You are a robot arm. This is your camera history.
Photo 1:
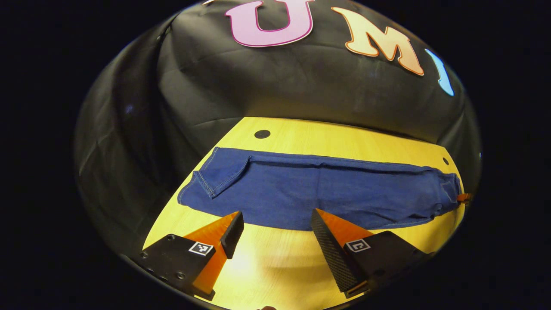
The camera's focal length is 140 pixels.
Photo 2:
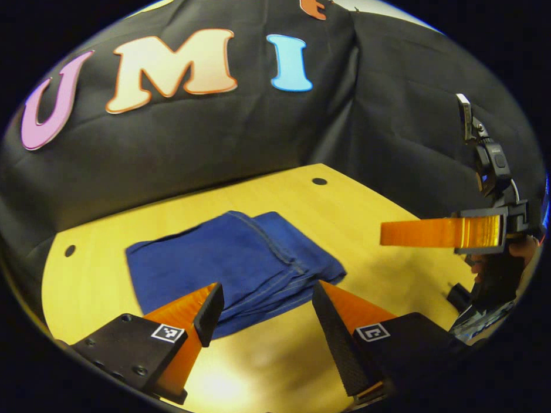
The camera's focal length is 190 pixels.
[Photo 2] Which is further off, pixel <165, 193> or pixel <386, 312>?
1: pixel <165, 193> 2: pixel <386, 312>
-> 1
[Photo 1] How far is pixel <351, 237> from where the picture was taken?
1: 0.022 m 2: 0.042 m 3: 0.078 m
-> 3
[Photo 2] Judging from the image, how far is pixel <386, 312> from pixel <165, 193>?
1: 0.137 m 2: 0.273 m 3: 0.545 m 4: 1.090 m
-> 3
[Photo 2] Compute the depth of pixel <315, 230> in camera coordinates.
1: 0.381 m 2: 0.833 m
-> 1
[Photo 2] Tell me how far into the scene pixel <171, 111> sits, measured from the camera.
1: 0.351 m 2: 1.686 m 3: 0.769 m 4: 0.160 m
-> 1
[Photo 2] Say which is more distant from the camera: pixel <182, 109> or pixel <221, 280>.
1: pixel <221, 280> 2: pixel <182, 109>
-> 2
